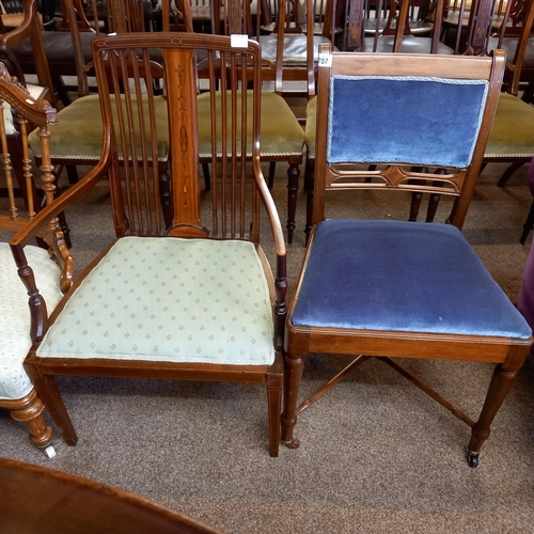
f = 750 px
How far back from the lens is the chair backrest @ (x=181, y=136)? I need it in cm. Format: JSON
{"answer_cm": 177.1}
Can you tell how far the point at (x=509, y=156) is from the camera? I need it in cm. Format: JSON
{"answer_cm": 229.5}
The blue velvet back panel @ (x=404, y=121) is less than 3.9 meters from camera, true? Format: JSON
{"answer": true}
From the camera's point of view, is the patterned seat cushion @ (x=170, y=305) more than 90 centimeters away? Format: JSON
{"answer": true}
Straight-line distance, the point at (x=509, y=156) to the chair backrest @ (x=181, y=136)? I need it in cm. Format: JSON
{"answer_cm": 108.2}
